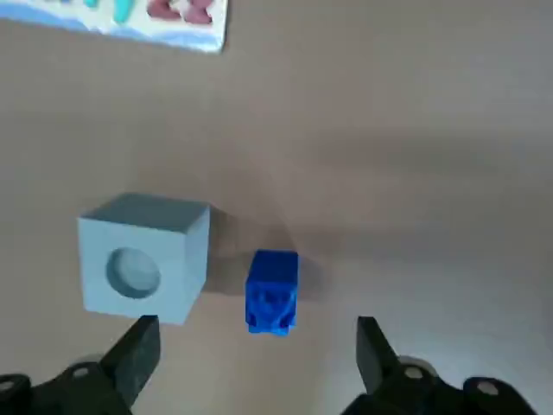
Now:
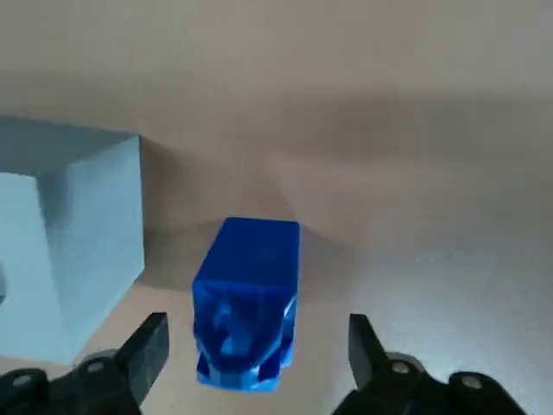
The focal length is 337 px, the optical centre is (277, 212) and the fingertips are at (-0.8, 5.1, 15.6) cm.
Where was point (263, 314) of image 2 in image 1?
[281, 298]
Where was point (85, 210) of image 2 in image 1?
[192, 247]
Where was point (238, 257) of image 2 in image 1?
[266, 271]
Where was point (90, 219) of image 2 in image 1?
[192, 252]
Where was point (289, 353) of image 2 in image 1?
[293, 319]
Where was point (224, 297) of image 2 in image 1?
[262, 290]
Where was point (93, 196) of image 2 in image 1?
[195, 240]
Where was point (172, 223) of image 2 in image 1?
[222, 253]
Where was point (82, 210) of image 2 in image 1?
[191, 247]
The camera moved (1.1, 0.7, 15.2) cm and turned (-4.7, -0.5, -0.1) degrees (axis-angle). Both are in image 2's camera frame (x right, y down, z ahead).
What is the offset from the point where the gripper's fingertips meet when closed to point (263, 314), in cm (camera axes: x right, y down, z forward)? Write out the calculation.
Same point in image 1: (281, 298)
Lens distortion: small
With the camera's turn undone = (281, 298) rotated by (4.7, 0.5, 0.1) degrees = (284, 269)
Disparity in y = 269 - 314 = -45 px
Pixels from centre = 269 - 212 = 57 px
Depth = (focal length * move down - pixels from centre * move ahead) / disparity = (337 * 0.7 - 57 * 15.2) / (-45) = (235.9 - 866.4) / (-45) = -630.5 / (-45) = 14.0 cm
Right of the camera = (x - centre x) * depth / focal length = (263 - 277) * 14.0 / 337 = -0.6 cm
Down from the camera = (y - centre y) * depth / focal length = (314 - 212) * 14.0 / 337 = 4.2 cm
Offset = (right, down, depth) - fingertips = (-0.6, 4.2, 14.0) - (-0.8, 5.1, 15.6) = (0.2, -0.9, -1.6) cm
Would the fingertips close on that exact spot? yes
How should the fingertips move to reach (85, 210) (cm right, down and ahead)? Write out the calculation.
Same point in image 1: (192, 247)
Lens distortion: small
With the camera's turn undone = (192, 247) rotated by (4.7, 0.5, 0.1) degrees = (196, 219)
Disparity in x = 196 - 85 = 111 px
Pixels from centre = 196 - 277 = -81 px
Depth = (focal length * move right - pixels from centre * move ahead) / disparity = (337 * 1.1 - (-81) * 15.2) / 111 = (370.7 - (-1231.2)) / 111 = 1601.9 / 111 = 14.4 cm
Right of the camera = (x - centre x) * depth / focal length = (85 - 277) * 14.4 / 337 = -8.2 cm
Down from the camera = (y - centre y) * depth / focal length = (210 - 212) * 14.4 / 337 = -0.1 cm
Offset = (right, down, depth) - fingertips = (-8.2, -0.1, 14.4) - (-0.8, 5.1, 15.6) = (-7.4, -5.2, -1.2) cm
Would the fingertips close on that exact spot? no
